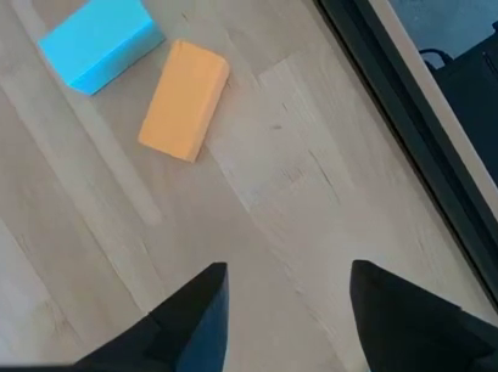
> If something were placed exactly halfway between the mint block at pixel (98, 45) and the orange block at pixel (184, 100), would it appear to the left of the mint block at pixel (98, 45)?
no
> If some code reports x(the mint block at pixel (98, 45)) < x(the orange block at pixel (184, 100)) for this photo, which way across the image, right or left, does its x-axis run?
right
